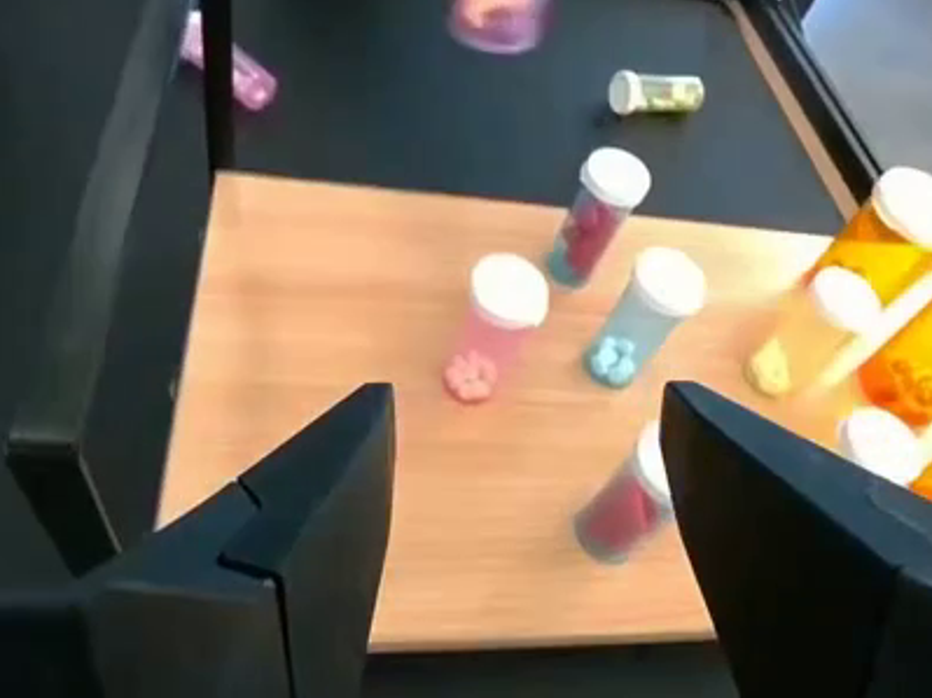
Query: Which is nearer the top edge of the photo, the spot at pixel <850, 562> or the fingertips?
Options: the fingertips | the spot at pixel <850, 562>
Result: the fingertips
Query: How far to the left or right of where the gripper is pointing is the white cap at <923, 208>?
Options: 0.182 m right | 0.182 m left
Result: 0.182 m right
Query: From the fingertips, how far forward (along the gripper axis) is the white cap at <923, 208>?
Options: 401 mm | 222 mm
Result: 222 mm
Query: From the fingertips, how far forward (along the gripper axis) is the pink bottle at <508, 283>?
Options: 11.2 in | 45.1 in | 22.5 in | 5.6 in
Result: 5.6 in
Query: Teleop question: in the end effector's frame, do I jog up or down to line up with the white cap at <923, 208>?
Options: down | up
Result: down
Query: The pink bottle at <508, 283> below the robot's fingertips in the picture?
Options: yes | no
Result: no
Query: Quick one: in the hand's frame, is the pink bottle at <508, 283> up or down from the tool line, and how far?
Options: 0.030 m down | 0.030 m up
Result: 0.030 m down
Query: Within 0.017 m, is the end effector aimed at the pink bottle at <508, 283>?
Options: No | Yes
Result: No
